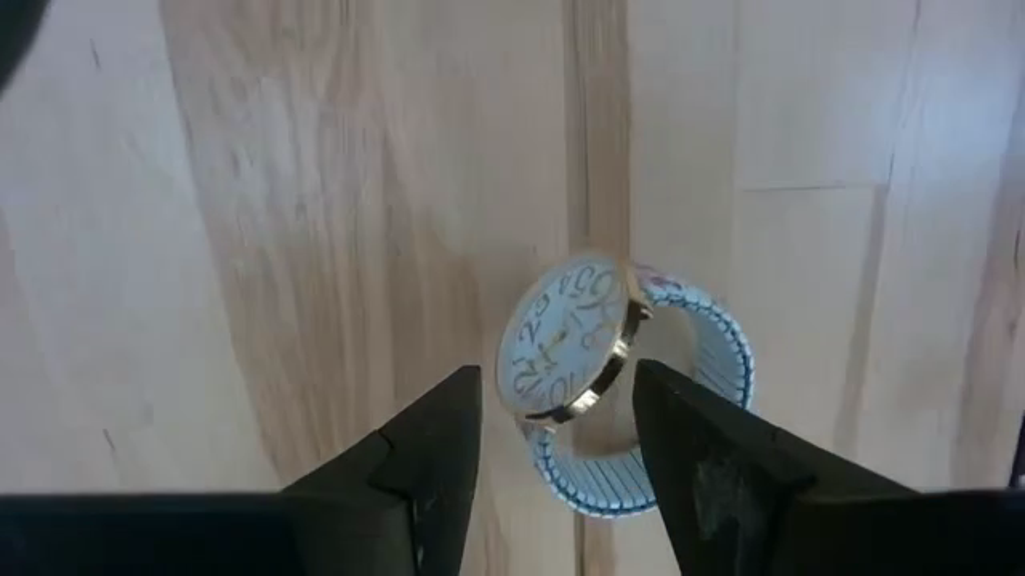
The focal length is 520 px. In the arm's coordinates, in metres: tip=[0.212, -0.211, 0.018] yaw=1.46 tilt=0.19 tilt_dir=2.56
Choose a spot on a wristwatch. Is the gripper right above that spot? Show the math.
Wristwatch: at (572, 346)
Where the gripper would land: (563, 383)
Offset right in the image ≈ 0.001 m
Offset up in the image ≈ 0.009 m
Image right, in the arm's axes = (cos(yaw), sin(yaw)) = (cos(1.46), sin(1.46)) = (0.111, 0.994)
Image up, in the arm's axes = (-sin(yaw), cos(yaw)) = (-0.994, 0.111)
Move = offset right · image right + offset up · image up = 0.001 · (0.111, 0.994) + 0.009 · (-0.994, 0.111) = (-0.009, 0.002) m
New position = tip + move = (0.212, -0.211) + (-0.009, 0.002) = (0.203, -0.209) m
Length of the move = √((-0.009)² + 0.002²) = 0.009 m
Lined up (within 0.02 m)? 0.009 < 0.02, so yes
